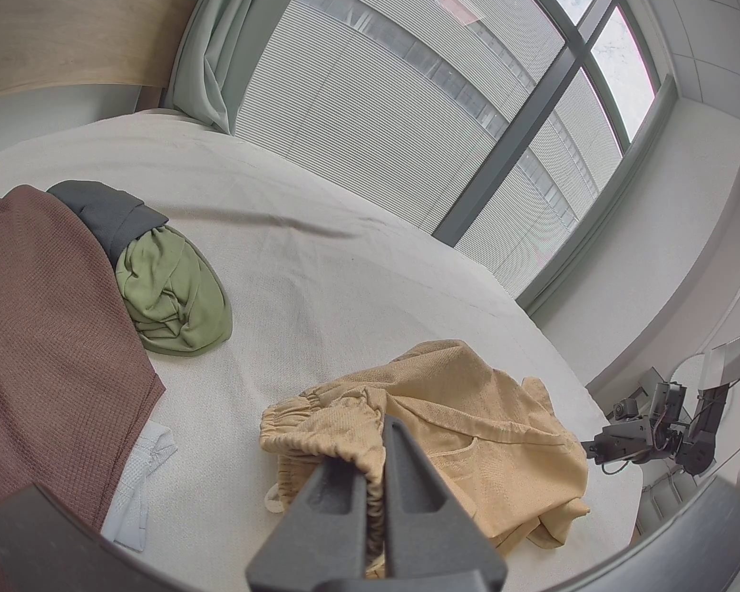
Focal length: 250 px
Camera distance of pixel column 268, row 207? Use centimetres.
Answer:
45.7
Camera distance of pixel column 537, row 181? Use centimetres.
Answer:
129.8
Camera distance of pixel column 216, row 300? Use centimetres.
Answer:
20.8
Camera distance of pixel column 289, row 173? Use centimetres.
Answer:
76.9
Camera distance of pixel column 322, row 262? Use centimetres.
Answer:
41.4
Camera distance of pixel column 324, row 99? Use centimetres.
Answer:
86.9
